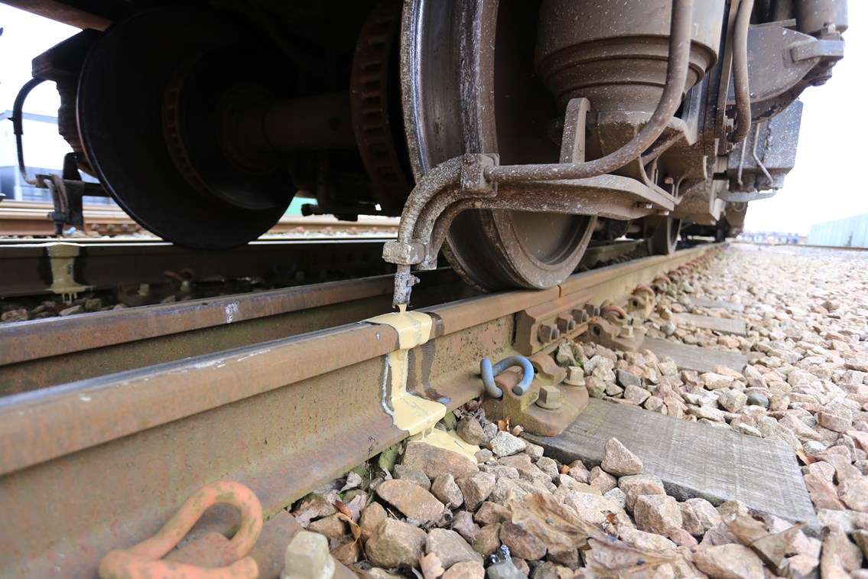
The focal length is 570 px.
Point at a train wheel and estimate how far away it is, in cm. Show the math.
Position in the image: (183, 127)
Endpoints: (138, 14), (232, 246)
Span in the image = sqrt((232 - 138)**2 + (246 - 14)**2) = 250 px
Actual span ~ 81.0 cm
Depth = focal length * actual span / span in the image = 570 * 81.0 / 250 = 184.7 cm
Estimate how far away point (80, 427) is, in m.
0.578
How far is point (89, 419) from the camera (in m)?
0.584
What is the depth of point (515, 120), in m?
1.318
